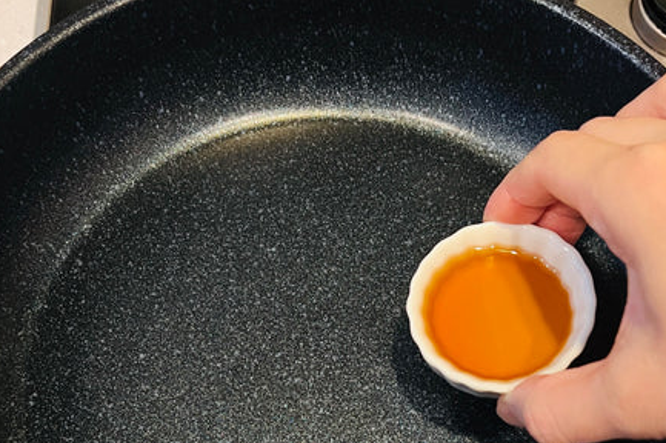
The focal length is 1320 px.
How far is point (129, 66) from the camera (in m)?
0.476
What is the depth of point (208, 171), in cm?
48.9
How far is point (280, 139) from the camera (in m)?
0.494
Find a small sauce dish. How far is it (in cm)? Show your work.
Location: (500, 306)
Endpoints: (411, 329), (592, 282)
Span in pixels = √((592 − 411)² + (329 − 282)²) = 187 px
Actual span ≈ 6.3 cm
Distance from the camera = focal length × actual span / span in pixels = 1320 × 6.3 / 187 = 44.5 cm
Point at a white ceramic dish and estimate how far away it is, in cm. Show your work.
Location: (512, 240)
Endpoints: (411, 329), (588, 269)
Span in pixels = √((588 − 411)² + (329 − 269)²) = 187 px
Actual span ≈ 6.2 cm
Distance from the camera = focal length × actual span / span in pixels = 1320 × 6.2 / 187 = 43.8 cm
